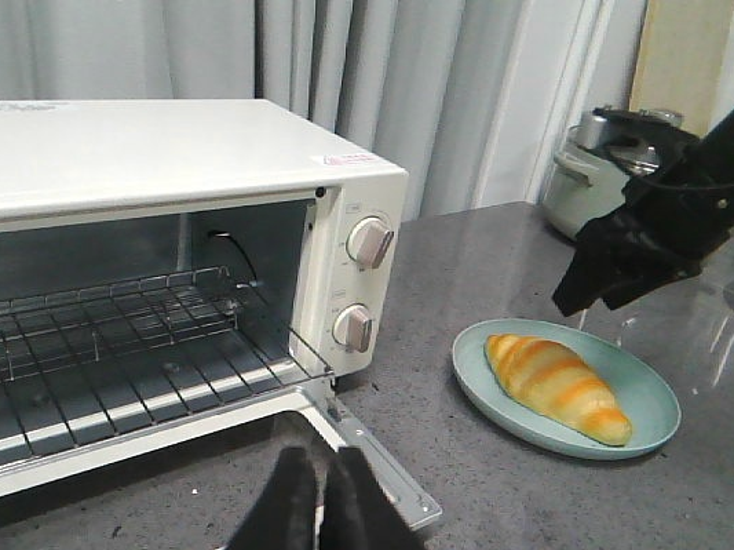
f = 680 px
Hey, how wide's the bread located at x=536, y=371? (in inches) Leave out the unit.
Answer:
2.6
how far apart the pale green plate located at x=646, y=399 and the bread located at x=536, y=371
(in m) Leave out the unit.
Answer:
0.119
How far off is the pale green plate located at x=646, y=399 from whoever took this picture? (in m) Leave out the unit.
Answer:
0.636
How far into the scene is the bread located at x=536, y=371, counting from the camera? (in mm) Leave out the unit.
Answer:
605
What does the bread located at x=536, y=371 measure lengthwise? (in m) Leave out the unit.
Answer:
0.135
